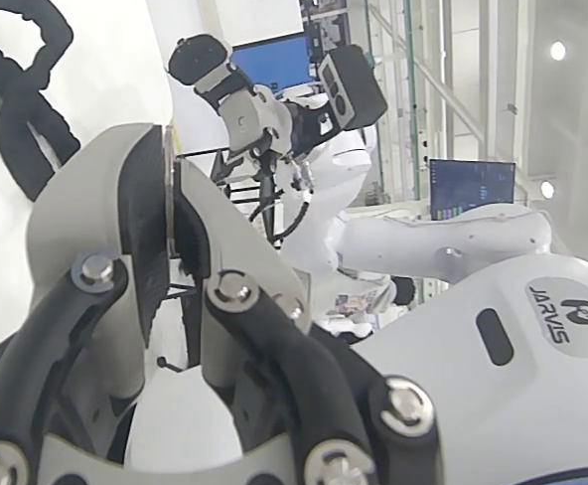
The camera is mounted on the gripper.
Question: The surface at [462, 43] — depth?
a) 18.2 ft
b) 10.8 ft
Answer: a)

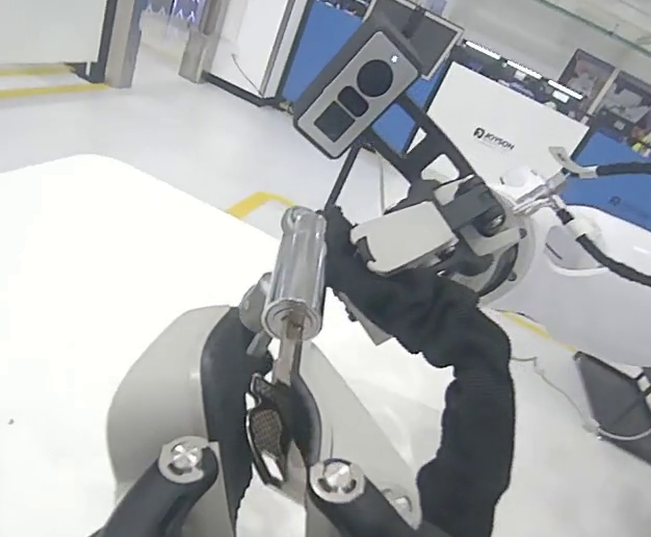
Question: The surface at [323, 34] — depth?
a) 14.8 ft
b) 3.8 ft
c) 9.4 ft
d) 6.0 ft
Answer: a)

